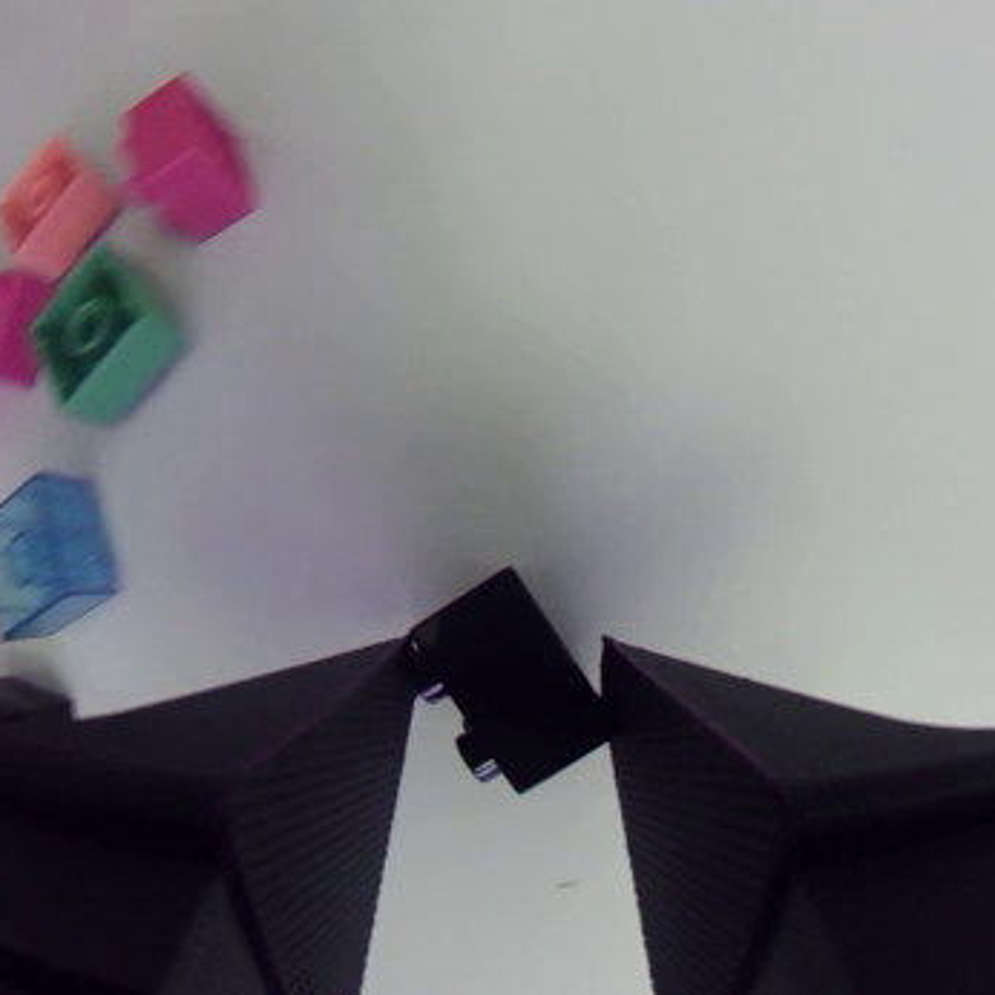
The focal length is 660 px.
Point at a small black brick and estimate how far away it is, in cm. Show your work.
Location: (519, 705)
Edge pixels: (464, 715), (565, 648)
Apparent size = sqrt((565 - 464)**2 + (715 - 648)**2) = 121 px
True size ~ 1.9 cm
Depth = focal length * true size / apparent size = 660 * 1.9 / 121 = 10.4 cm
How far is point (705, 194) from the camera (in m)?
0.136
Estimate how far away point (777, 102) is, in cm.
13.7
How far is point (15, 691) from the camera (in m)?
0.133
